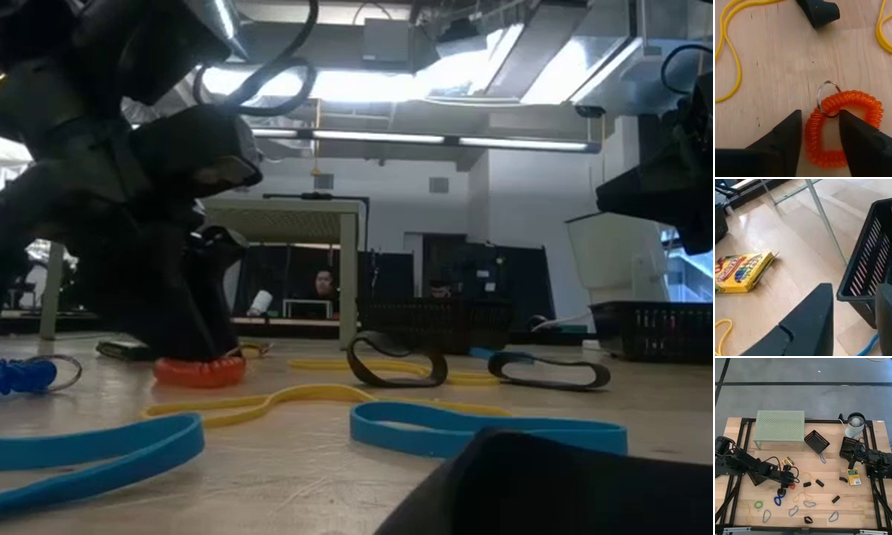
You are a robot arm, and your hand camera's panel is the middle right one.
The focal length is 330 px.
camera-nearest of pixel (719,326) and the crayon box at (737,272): pixel (719,326)
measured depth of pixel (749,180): 29 inches
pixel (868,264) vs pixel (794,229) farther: pixel (794,229)
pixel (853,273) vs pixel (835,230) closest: pixel (853,273)
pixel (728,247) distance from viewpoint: 22 inches
